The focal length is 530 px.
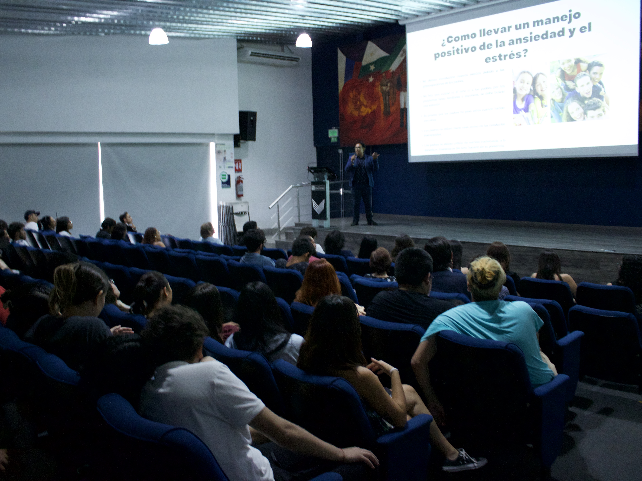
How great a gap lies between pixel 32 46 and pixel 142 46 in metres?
1.95

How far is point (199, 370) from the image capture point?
1.62m

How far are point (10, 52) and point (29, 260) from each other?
17.6 feet

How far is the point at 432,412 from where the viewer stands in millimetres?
2509

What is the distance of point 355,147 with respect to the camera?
10673 millimetres

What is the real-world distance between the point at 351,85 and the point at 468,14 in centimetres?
347

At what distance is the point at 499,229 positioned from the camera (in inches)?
354

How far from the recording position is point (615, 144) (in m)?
7.67

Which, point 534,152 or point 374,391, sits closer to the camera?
point 374,391

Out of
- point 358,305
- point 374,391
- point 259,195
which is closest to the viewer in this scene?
point 374,391

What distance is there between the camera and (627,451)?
9.02ft

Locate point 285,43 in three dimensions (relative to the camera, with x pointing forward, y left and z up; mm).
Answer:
(12467, 836, 4595)

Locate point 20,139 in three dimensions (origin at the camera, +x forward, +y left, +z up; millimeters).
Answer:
(9795, 5505, 1857)

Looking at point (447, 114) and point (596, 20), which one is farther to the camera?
point (447, 114)

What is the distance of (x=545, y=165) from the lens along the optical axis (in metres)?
9.13

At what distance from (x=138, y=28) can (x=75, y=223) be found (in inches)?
155

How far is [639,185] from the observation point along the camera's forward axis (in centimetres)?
814

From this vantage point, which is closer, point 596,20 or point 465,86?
point 596,20

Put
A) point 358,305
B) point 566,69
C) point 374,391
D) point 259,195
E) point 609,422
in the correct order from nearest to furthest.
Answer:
point 374,391, point 609,422, point 358,305, point 566,69, point 259,195

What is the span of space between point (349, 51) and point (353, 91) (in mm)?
904

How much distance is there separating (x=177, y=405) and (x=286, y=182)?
11728 millimetres

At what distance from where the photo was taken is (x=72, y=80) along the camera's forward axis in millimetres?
9930

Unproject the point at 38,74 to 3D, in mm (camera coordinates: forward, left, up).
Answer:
(9640, 5102, 2995)
